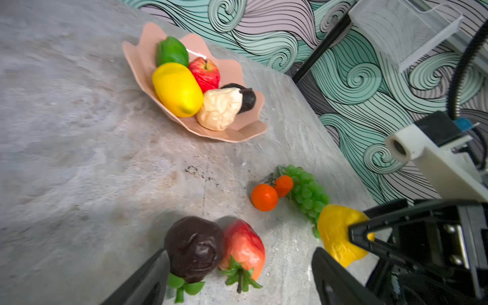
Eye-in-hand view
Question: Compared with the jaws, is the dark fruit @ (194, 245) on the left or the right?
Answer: I'm going with left.

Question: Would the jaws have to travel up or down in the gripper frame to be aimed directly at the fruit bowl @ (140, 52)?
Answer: In the gripper's frame, pointing straight at the fruit bowl @ (140, 52) requires the gripper to move up.

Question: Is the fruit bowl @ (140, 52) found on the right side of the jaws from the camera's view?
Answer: No.

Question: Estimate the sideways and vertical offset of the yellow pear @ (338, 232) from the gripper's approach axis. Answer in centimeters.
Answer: It's 10.2 cm to the right and 5.5 cm down in the gripper's frame.

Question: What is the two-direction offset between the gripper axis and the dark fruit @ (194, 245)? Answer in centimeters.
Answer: To center the dark fruit @ (194, 245) on the tool axis, the gripper moves 4.1 cm to the left and 4.9 cm down.

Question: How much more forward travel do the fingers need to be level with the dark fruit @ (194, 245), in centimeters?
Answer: 4.4 cm ahead.

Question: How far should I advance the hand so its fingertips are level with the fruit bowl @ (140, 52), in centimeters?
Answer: I'd say 24.0 cm.

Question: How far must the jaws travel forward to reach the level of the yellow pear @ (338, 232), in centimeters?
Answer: The yellow pear @ (338, 232): 6.2 cm.

